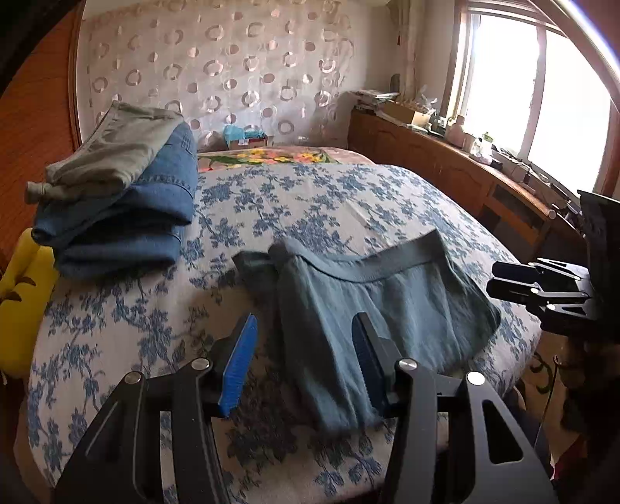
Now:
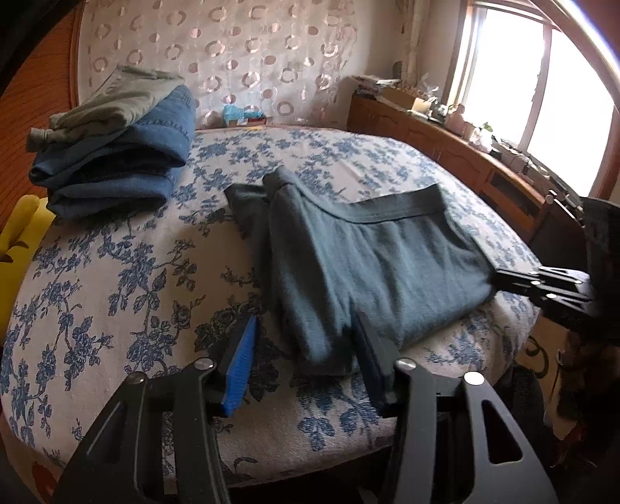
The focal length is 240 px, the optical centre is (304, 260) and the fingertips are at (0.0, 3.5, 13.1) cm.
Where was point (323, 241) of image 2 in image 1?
[332, 311]
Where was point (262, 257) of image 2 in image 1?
[275, 331]
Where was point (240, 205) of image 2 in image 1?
[249, 275]
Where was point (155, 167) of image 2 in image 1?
[161, 226]
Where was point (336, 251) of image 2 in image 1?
[346, 318]
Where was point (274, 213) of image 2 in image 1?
[283, 288]
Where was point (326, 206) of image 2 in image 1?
[333, 271]
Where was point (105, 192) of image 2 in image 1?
[112, 255]
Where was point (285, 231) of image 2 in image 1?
[294, 307]
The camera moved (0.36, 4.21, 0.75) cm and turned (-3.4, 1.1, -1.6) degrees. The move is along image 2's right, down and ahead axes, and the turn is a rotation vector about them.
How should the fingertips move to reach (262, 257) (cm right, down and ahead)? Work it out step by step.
Match in image 1: (275, 331)
Lens distortion: small
Corrected for the turn = (275, 331) rotated by (3.4, -1.1, 1.6) degrees = (269, 315)
Shift in y = 315 − 257 = 58 px
Pixels from centre = 315 − 260 = 55 px
Depth = (focal length × move down − pixels from centre × move ahead) ÷ shift = (240 × 4.21 − 55 × 0.75) ÷ 58 = (1010.4 − 41.25) ÷ 58 = 969.15 ÷ 58 = 16.7 cm
Right of the camera = (x − centre x) × depth ÷ focal length = (262 − 304) × 16.7 ÷ 240 = -2.9 cm
Down from the camera = (y − centre y) × depth ÷ focal length = (257 − 260) × 16.7 ÷ 240 = -0.2 cm
From the fingertips = (right, down, depth) − fingertips = (-2.9, -0.2, 16.7) − (0.0, 3.5, 13.1) = (-2.9, -3.7, 3.6) cm
Is that point where the fingertips would close? no
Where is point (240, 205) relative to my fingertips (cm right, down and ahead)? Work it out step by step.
Match in image 1: (249, 275)
Lens distortion: small
Corrected for the turn = (249, 275) rotated by (3.4, -1.1, 1.6) degrees = (244, 259)
Shift in y = 259 − 205 = 54 px
Pixels from centre = 259 − 260 = -1 px
Depth = (focal length × move down − pixels from centre × move ahead) ÷ shift = (240 × 4.21 − (-1) × 0.75) ÷ 54 = (1010.4 − (-0.75)) ÷ 54 = 1011.15 ÷ 54 = 18.7 cm
Right of the camera ≈ -5.2 cm
Down from the camera ≈ -4.5 cm
From the fingertips = (right, down, depth) − fingertips = (-5.2, -4.5, 18.7) − (0.0, 3.5, 13.1) = (-5.2, -8.0, 5.6) cm
Is that point where the fingertips would close? no
